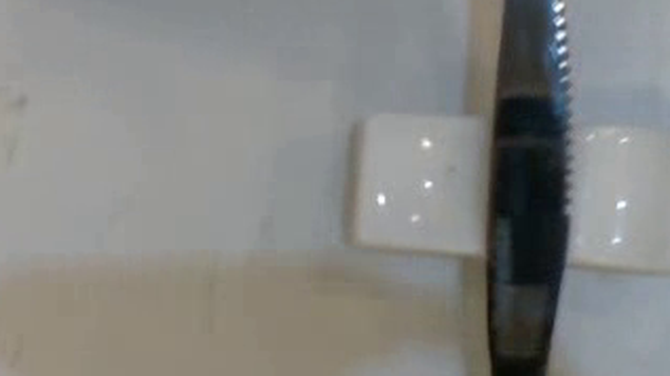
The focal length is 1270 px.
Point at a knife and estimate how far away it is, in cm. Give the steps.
Pixel: (527, 195)
Opposite edges: (490, 260), (566, 262)
Size in pixels = sqrt((566 - 490)^2 + (262 - 260)^2) = 76 px
True size: about 1.6 cm
Depth = focal length * true size / size in pixels = 1270 * 1.6 / 76 = 26.7 cm
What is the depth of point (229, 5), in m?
0.311
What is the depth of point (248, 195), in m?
0.308
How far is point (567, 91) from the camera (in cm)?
28.6
